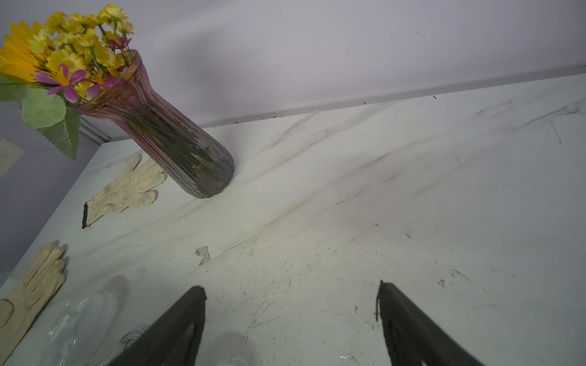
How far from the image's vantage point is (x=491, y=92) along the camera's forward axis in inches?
12.30

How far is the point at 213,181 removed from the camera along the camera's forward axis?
0.36 meters

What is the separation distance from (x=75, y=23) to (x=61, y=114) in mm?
94

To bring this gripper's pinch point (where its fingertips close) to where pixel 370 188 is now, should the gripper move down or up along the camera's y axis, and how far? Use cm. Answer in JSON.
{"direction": "up", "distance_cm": 3.8}

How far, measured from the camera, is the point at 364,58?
0.34m

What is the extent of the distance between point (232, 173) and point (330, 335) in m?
0.28

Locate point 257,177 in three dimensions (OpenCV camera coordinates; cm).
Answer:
(-5.8, -0.2, 37.7)

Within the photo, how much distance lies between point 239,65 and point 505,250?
1.512 ft

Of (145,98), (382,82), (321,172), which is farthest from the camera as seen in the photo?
(382,82)

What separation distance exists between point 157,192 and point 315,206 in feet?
1.16

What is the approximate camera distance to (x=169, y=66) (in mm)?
422

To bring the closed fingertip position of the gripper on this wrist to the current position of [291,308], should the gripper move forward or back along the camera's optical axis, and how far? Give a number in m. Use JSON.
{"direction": "forward", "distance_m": 0.160}

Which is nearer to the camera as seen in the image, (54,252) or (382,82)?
(382,82)

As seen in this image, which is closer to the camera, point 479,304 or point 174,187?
point 479,304

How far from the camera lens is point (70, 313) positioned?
1.174ft

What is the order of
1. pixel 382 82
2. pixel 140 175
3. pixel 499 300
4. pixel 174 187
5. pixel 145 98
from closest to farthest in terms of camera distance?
pixel 499 300 < pixel 145 98 < pixel 382 82 < pixel 174 187 < pixel 140 175

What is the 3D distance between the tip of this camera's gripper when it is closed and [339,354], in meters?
0.18

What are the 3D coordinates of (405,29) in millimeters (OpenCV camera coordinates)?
(172, -205, 302)

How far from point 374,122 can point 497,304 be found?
26.4cm

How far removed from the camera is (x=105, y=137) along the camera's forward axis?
67.2cm

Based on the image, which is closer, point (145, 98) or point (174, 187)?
point (145, 98)

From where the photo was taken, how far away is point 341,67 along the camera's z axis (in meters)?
0.36

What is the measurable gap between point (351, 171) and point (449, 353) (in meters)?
0.27

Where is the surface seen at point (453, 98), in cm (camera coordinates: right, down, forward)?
(26.4, -12.0, 32.8)

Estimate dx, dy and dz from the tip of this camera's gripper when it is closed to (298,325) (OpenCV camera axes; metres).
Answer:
(0.010, 0.113, 0.149)

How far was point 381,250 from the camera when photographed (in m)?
0.26

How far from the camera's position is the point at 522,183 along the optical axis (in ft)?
0.80
